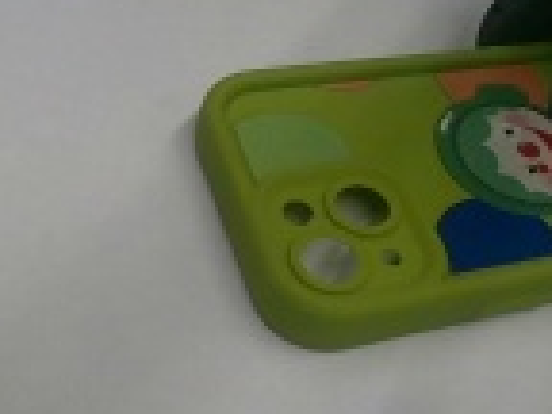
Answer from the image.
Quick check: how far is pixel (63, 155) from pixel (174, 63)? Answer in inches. Approx. 1.7 inches
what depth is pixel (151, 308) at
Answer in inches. Approx. 6.9 inches
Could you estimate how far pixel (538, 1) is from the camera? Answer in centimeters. Approx. 23.2 centimeters
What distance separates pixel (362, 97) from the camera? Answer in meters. Approx. 0.213 meters
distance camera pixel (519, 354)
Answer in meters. Approx. 0.183 meters
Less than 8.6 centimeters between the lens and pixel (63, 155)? No
